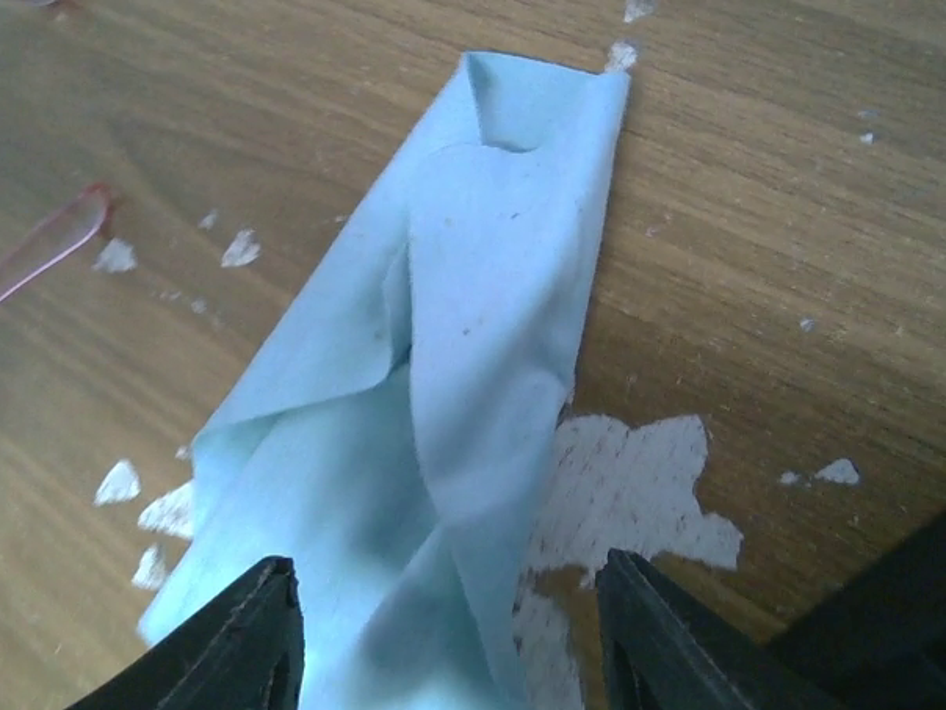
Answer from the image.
1. How far is it, along the gripper's heading, from the fingertips to the pale blue cloth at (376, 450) (cm)?
2.4
2. Gripper-to-pale blue cloth alignment offset, please. Answer in cm. Use signs: + is right and up.
-1.3, 1.0
